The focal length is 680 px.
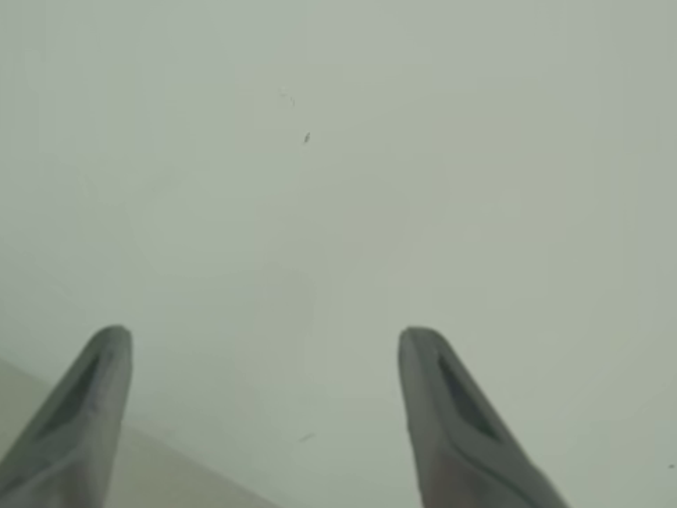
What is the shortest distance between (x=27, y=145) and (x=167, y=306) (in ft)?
0.595

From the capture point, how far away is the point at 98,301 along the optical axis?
1.915 feet

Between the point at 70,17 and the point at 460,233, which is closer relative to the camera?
the point at 70,17

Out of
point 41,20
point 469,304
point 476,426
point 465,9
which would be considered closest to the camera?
point 476,426

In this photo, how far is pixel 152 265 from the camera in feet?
1.922

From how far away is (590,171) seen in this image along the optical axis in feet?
2.157

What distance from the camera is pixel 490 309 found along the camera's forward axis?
0.675 metres

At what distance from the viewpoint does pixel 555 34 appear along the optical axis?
2.011 feet

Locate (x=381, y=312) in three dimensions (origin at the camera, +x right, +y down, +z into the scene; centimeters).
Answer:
(3.9, 5.5, 64.8)

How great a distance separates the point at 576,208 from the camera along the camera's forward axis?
66.5cm

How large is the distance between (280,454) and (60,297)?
0.262 m

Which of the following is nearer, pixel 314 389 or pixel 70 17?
pixel 70 17

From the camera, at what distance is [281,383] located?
0.647 m

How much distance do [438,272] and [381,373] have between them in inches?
4.39

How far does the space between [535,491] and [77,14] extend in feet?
1.771

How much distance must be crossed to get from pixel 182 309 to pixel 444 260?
24.4 cm

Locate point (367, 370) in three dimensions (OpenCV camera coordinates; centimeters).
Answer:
(2.7, 11.3, 66.4)

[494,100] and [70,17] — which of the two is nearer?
[70,17]

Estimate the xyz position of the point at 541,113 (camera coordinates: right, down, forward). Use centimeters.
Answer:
(17.5, -12.3, 63.1)

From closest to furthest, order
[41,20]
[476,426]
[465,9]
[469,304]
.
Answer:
[476,426]
[41,20]
[465,9]
[469,304]

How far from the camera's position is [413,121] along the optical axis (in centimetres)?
60.5

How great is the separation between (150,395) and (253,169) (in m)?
0.231

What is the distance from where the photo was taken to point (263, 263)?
23.99 inches
